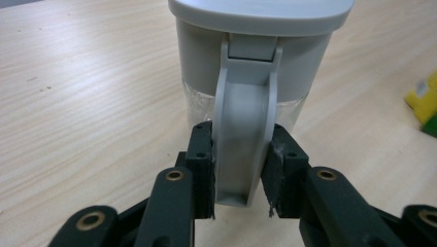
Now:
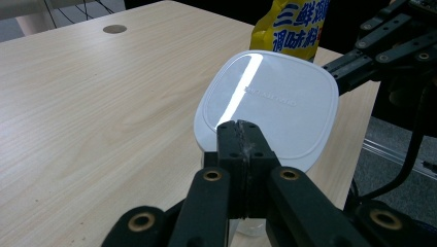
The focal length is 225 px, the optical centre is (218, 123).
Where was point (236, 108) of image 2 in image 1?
out of view
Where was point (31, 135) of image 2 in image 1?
[158, 82]
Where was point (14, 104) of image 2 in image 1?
[141, 48]
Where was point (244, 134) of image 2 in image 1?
on the gripper
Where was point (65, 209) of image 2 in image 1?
hidden
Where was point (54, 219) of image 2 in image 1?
hidden
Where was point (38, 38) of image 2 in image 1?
out of view
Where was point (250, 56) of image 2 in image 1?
out of view
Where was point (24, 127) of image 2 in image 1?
[151, 72]
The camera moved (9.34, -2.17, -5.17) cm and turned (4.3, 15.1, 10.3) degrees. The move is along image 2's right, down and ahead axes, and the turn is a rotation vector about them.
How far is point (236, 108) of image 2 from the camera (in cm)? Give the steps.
Match in image 1: out of view, so can't triangulate
Depth by eye: about 14.2 cm
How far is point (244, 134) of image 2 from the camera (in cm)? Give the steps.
Match in image 1: it moves with the camera, so can't triangulate
Depth by eye: about 9.9 cm
